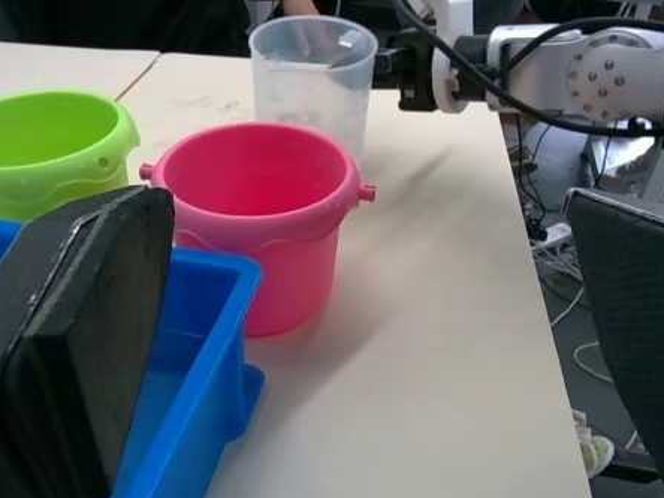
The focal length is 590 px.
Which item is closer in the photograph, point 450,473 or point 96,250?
point 96,250

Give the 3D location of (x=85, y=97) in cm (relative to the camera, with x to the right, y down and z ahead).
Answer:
(-16.5, -10.2, 39.1)

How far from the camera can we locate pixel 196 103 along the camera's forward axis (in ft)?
1.984

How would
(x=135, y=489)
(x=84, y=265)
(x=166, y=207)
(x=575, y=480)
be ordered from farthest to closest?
(x=575, y=480) > (x=135, y=489) > (x=166, y=207) > (x=84, y=265)

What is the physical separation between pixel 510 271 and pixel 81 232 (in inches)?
14.06

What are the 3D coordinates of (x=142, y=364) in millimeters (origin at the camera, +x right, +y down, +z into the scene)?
(-26, 16, 80)

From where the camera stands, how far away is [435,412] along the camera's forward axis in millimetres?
310

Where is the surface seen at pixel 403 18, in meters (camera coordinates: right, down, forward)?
(0.054, -0.174, 0.440)

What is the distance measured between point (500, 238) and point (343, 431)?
7.61 inches

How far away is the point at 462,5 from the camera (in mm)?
426

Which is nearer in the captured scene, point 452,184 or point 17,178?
point 17,178

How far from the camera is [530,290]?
0.379m

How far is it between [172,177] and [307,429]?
153 millimetres

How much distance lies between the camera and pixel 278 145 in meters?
0.364

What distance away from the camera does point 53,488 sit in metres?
0.064

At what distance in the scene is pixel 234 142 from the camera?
36.0 cm

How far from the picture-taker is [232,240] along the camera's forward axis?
0.926 ft

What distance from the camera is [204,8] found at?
38.29 inches

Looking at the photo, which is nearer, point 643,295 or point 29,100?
point 643,295

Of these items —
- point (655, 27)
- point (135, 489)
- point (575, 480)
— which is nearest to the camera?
point (135, 489)

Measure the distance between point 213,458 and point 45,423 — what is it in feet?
0.710

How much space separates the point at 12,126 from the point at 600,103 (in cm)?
38.8

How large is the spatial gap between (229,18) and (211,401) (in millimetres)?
902
